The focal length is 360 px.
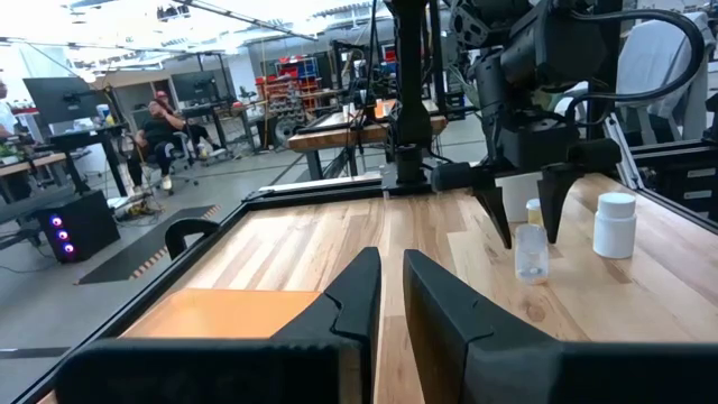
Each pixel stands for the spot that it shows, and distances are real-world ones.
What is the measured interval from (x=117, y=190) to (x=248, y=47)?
247.6 cm

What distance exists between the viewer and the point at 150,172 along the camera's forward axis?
459.1 centimetres

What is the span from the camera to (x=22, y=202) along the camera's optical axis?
326.3 cm

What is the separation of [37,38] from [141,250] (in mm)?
2979

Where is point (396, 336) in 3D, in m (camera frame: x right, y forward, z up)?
(0.036, 0.375, -0.135)

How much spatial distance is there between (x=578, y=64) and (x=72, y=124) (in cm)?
472.1

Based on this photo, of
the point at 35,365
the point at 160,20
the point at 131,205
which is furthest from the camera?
the point at 160,20

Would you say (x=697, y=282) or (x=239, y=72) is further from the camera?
(x=239, y=72)

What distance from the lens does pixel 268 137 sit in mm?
4957

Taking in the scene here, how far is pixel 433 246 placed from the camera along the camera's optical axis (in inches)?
21.44

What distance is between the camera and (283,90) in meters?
4.682

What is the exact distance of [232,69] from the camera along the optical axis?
5021mm

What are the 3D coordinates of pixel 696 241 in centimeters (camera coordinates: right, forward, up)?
(40.3, 43.3, -4.4)

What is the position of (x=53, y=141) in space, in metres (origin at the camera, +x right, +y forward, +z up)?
(-2.830, 3.296, 0.580)

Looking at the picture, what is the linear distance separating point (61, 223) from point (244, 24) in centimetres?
325.1

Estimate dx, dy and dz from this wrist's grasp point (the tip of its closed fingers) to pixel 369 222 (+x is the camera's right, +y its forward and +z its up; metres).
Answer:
(0.005, 0.567, -0.014)

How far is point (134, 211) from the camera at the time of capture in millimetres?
4098

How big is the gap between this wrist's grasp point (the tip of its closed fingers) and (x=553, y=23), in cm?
28.6

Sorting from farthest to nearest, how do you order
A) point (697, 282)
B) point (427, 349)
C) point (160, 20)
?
1. point (160, 20)
2. point (697, 282)
3. point (427, 349)

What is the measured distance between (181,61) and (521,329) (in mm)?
5811

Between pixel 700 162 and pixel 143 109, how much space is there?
5051 millimetres

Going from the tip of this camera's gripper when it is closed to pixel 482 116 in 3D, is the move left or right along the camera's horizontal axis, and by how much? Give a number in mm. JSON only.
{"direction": "right", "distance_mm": 121}

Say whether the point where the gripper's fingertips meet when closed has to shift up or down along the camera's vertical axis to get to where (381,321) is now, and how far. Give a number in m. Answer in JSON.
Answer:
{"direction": "down", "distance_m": 0.109}

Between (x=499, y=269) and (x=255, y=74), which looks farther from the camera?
(x=255, y=74)

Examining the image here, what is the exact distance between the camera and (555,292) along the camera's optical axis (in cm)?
39.3

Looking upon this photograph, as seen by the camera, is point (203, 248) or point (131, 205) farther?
point (131, 205)

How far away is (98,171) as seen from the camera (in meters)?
4.045
